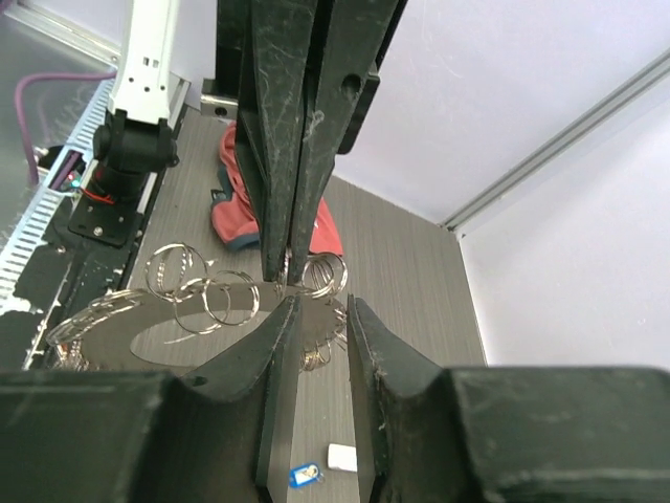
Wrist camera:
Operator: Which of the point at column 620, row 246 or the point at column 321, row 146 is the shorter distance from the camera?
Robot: point at column 321, row 146
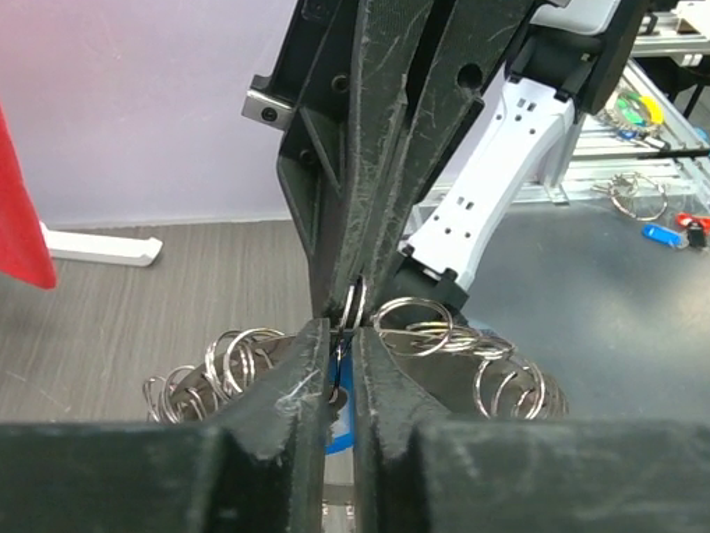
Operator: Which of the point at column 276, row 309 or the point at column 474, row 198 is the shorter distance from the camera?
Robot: point at column 474, row 198
